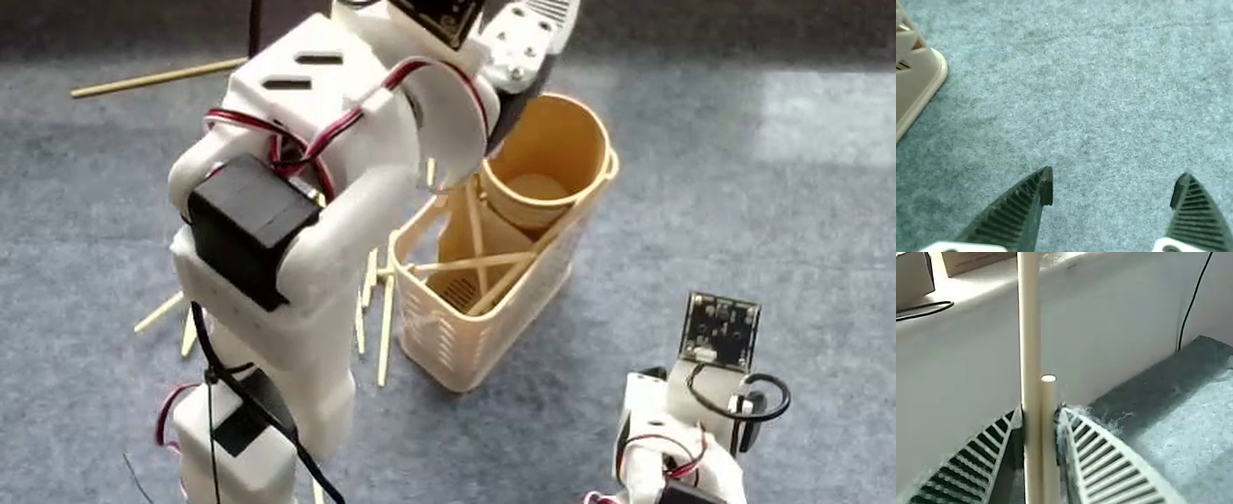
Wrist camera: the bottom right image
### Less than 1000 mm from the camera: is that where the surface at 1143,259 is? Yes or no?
Yes.

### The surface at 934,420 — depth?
Around 48 cm.

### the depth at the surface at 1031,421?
Around 13 cm.

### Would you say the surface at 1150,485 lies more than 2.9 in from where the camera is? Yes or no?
Yes.

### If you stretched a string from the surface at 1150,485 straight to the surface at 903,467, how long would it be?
Around 45 cm.

